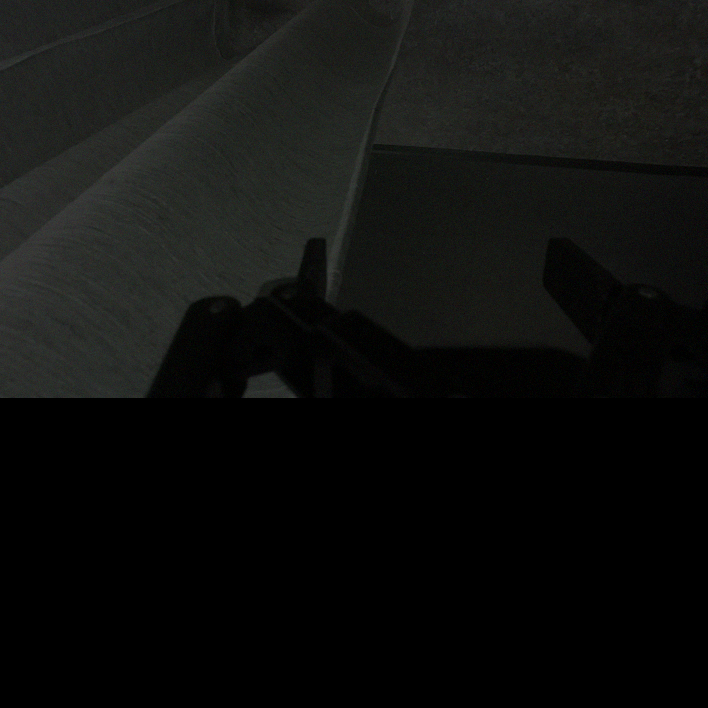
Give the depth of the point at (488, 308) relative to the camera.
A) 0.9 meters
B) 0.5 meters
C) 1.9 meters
C
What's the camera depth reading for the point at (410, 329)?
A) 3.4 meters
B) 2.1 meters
B
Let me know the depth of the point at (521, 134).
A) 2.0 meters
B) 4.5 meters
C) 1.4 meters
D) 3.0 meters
C
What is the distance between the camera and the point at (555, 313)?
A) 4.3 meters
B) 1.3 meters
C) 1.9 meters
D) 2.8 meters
C
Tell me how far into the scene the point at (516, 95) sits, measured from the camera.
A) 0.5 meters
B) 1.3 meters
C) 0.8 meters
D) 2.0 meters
B
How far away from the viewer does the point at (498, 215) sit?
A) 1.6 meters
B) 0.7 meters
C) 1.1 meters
A
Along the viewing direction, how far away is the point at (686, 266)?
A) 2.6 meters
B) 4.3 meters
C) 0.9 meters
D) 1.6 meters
D
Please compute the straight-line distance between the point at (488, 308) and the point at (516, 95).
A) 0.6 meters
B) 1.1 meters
B
